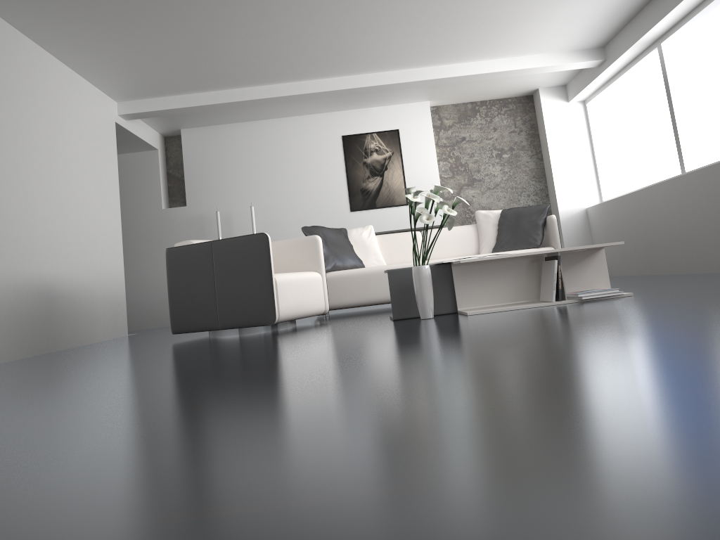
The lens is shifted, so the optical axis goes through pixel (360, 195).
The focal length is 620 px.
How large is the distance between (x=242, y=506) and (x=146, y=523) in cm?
11

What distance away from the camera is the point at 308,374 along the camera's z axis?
1829 millimetres

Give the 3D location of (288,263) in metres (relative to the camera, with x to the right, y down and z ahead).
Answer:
(-0.56, 0.53, 4.82)

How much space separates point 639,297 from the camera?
3.41 m

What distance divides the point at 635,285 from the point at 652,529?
175 inches

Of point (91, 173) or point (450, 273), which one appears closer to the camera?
point (450, 273)

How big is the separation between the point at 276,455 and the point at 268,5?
442 centimetres

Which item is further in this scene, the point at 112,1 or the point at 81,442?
the point at 112,1

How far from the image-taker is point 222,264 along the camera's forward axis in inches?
166

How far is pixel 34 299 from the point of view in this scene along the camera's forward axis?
4615mm

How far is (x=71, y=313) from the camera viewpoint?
517 cm

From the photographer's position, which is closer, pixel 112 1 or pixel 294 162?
pixel 112 1

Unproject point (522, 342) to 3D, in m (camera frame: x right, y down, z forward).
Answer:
(0.52, 0.47, 1.99)

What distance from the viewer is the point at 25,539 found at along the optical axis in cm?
71

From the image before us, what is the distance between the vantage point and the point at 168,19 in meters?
4.94

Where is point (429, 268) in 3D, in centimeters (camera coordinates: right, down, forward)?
(42, 43, 367)

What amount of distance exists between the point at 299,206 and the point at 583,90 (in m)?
3.80

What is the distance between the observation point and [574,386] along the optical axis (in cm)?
121

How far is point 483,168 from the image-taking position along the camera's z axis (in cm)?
824

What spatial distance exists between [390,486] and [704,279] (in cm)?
437

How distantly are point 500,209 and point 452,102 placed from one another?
1558mm

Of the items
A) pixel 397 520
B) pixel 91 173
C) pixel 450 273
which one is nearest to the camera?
pixel 397 520

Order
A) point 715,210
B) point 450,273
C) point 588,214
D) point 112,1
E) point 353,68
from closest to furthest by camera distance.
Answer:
point 450,273 < point 112,1 < point 715,210 < point 353,68 < point 588,214
